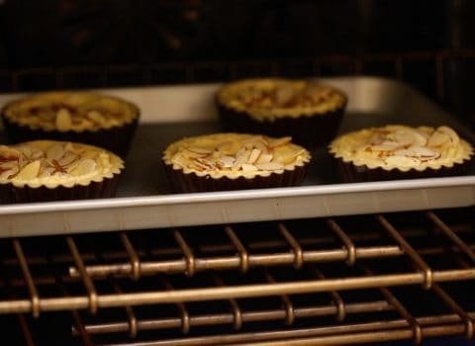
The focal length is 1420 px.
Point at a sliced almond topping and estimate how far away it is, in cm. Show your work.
Location: (418, 152)
Endpoints: (394, 152), (438, 153)
Apparent size = sqrt((438 - 394)^2 + (153 - 152)^2) = 44 px
Physical size: about 2.6 cm
Depth = focal length * physical size / apparent size = 1420 * 2.6 / 44 = 83.9 cm
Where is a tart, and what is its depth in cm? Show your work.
Location: (234, 163)
Endpoints: (164, 163), (309, 161)
Apparent size = sqrt((309 - 164)^2 + (163 - 161)^2) = 145 px
Physical size: about 8.2 cm
Depth = focal length * physical size / apparent size = 1420 * 8.2 / 145 = 80.3 cm
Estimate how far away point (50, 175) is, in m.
0.77
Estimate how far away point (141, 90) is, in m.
0.98
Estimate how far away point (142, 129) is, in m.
0.96
